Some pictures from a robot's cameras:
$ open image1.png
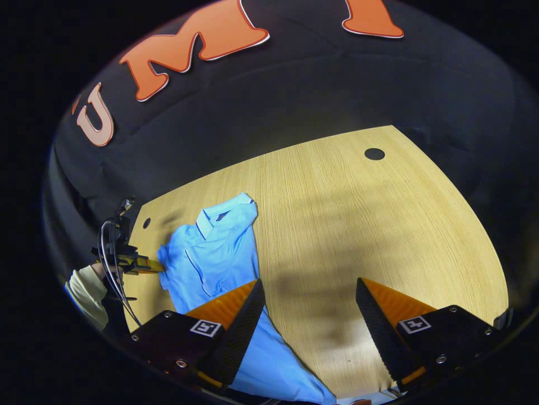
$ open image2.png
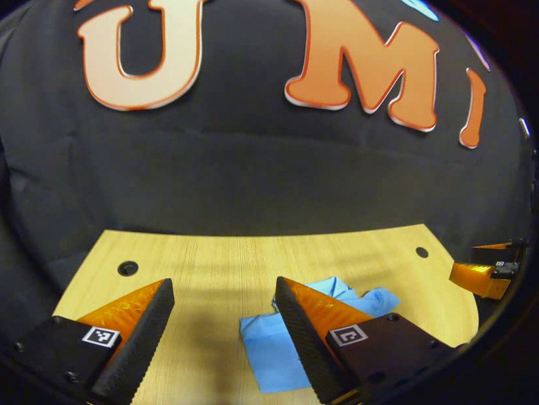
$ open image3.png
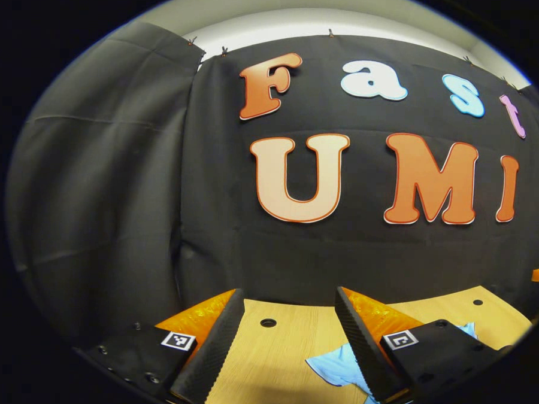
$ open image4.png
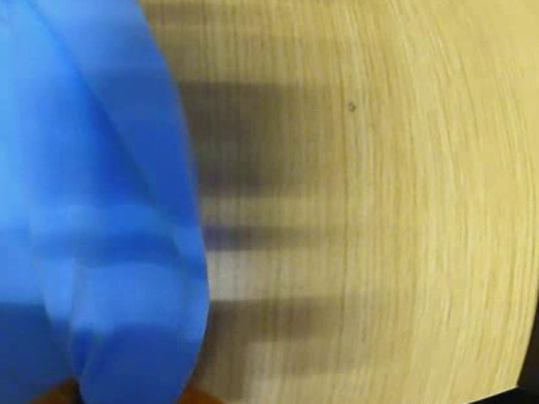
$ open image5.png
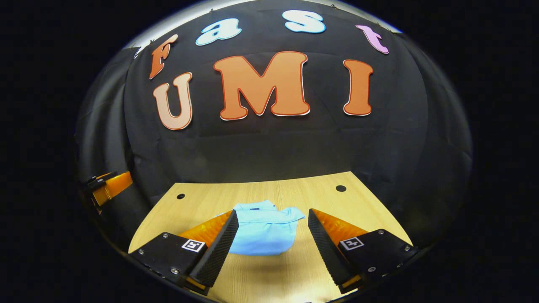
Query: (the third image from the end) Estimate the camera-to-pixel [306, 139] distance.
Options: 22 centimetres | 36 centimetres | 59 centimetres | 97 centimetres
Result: 59 centimetres
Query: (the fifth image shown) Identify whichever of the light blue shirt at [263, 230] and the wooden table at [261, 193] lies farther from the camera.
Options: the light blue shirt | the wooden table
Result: the wooden table
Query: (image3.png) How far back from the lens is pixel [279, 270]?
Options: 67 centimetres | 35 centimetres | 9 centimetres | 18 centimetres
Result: 67 centimetres
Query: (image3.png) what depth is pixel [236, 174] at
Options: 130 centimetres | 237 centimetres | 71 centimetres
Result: 71 centimetres
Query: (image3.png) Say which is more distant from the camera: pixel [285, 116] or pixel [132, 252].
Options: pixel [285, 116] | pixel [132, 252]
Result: pixel [285, 116]
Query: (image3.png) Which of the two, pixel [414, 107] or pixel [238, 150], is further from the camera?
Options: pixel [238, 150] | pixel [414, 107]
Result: pixel [238, 150]
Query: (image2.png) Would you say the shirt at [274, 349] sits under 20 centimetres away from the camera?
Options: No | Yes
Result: No
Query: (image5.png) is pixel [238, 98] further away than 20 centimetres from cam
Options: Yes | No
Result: Yes
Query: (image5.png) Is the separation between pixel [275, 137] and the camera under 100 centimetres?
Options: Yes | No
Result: Yes
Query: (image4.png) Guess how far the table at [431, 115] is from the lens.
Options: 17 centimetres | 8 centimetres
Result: 17 centimetres
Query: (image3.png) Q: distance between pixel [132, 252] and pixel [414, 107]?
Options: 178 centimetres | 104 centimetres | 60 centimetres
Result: 104 centimetres
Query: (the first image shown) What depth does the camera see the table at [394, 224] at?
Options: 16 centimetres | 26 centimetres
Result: 26 centimetres
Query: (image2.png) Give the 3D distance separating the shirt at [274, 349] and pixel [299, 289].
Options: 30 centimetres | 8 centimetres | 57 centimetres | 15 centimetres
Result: 30 centimetres
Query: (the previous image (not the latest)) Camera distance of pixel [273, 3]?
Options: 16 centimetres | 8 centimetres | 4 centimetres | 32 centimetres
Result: 16 centimetres
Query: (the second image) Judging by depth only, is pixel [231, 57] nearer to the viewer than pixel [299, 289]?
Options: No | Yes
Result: No
